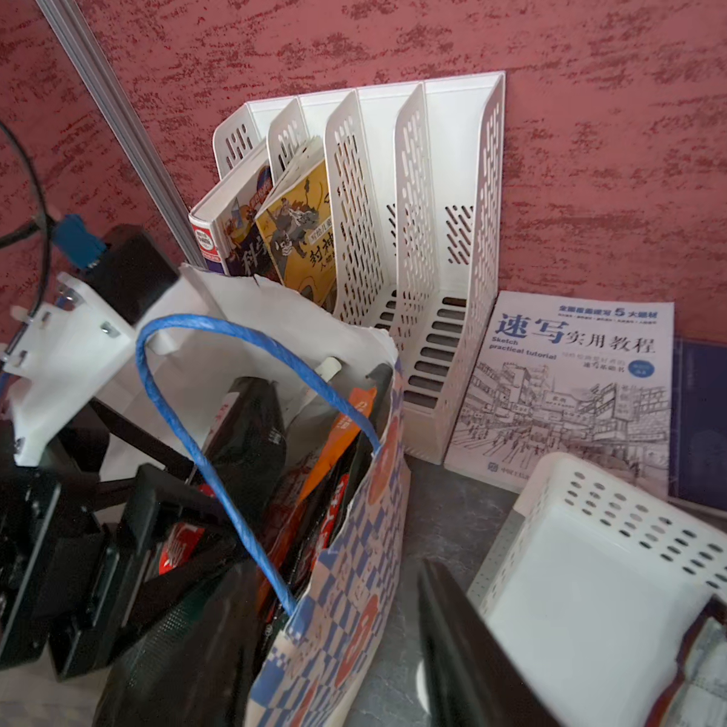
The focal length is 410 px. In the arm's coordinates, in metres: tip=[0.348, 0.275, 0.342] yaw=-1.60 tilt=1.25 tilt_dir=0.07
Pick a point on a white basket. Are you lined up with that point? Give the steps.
White basket: pixel (413, 140)
Spot straight below the gripper: (449, 725)
Gap right in the picture ≈ 0.063 m (measured parallel to the ground, though from here the point appears left of the landing spot)
Gap up in the picture ≈ 0.416 m
Picture right, in the arm's axes = (cos(yaw), sin(yaw)) = (cos(-1.60), sin(-1.60)) = (-0.029, -1.000)
Picture up, in the arm's axes = (-sin(yaw), cos(yaw)) = (1.000, -0.029)
Move = gap right × picture right + gap up × picture up = 0.063 × (-0.029, -1.000) + 0.416 × (1.000, -0.029) = (0.414, -0.075) m
New position = tip + move = (0.348, 0.275) + (0.414, -0.075) = (0.762, 0.200) m
Distance to move = √(0.414² + (-0.075)²) = 0.421 m
Lined up (within 0.02 m)? 0.421 ≥ 0.02, so no
